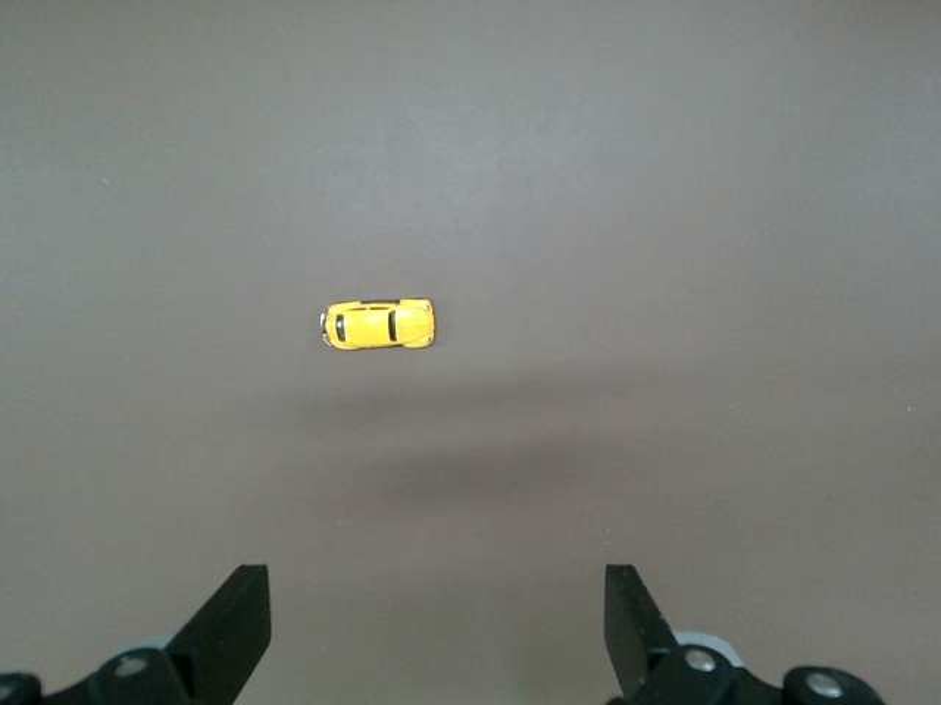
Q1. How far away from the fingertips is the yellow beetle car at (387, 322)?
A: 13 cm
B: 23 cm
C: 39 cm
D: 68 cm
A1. C

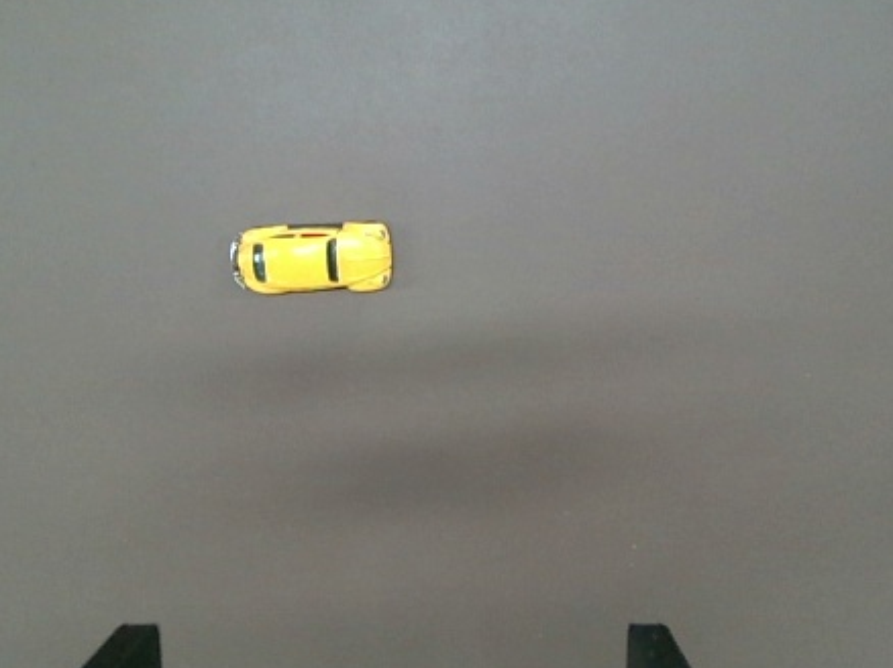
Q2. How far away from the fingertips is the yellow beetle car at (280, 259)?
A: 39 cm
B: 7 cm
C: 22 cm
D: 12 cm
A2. A

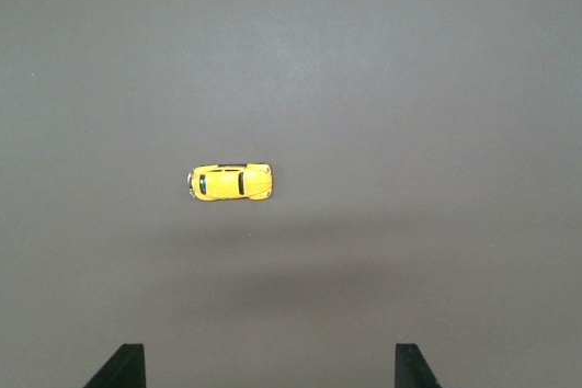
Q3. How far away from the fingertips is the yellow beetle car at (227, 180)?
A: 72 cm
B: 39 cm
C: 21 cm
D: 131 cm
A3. B

